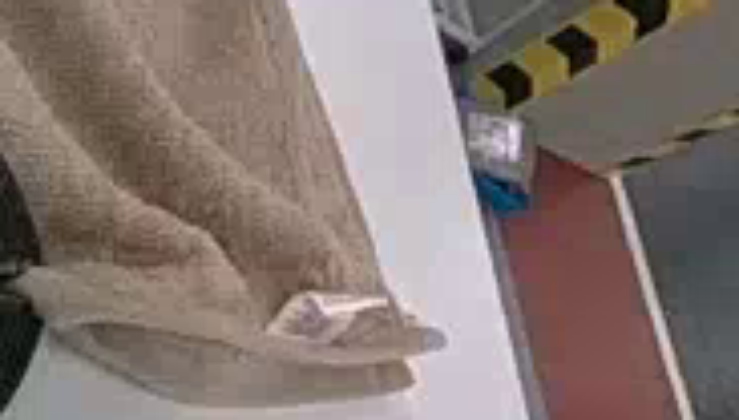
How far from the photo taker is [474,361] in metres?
0.36

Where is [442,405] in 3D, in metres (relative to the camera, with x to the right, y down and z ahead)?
(0.027, 0.075, 0.331)

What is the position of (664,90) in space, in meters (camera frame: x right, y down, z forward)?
(0.805, -0.322, 2.465)

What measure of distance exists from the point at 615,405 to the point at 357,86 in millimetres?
2270

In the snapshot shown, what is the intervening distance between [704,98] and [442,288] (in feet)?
7.90

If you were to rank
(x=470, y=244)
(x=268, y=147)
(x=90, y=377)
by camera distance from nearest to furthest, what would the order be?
(x=90, y=377) < (x=268, y=147) < (x=470, y=244)

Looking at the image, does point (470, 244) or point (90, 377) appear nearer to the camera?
point (90, 377)

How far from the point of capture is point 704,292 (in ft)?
11.36

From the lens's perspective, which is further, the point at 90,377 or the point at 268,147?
the point at 268,147

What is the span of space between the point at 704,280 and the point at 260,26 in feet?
11.44

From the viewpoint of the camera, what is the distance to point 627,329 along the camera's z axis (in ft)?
8.93

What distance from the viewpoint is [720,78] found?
2.46 meters

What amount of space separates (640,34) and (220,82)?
201.6cm

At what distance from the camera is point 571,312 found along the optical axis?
2.47 meters

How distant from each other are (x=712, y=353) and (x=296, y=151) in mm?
3276

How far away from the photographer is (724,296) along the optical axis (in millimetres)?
3665

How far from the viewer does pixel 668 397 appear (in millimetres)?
2754

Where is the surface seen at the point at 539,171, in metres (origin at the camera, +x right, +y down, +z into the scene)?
(0.507, -0.111, 2.678)

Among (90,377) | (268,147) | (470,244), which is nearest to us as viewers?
(90,377)

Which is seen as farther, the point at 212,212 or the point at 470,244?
the point at 470,244

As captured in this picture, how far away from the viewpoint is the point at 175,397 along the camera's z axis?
0.788 feet

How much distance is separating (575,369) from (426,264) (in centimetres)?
209.0

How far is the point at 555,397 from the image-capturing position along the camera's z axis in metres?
2.20
